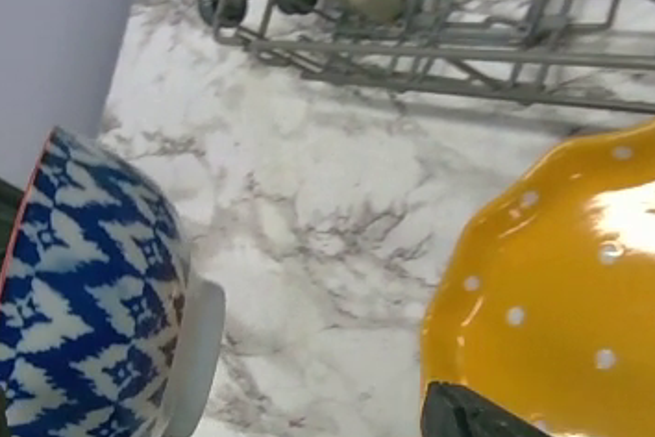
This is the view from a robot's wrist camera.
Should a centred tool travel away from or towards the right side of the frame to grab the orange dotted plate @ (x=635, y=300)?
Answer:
towards
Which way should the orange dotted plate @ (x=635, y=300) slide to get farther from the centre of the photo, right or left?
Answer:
right
